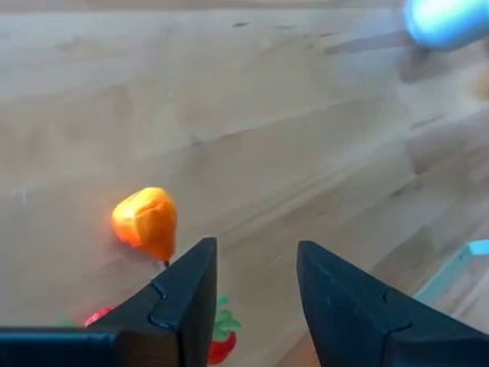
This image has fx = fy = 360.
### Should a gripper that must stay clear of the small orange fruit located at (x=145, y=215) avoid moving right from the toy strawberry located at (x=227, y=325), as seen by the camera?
no

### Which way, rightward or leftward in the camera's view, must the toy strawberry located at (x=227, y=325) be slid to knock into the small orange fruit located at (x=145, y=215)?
leftward

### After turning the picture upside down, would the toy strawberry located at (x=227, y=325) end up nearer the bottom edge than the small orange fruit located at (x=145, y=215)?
no

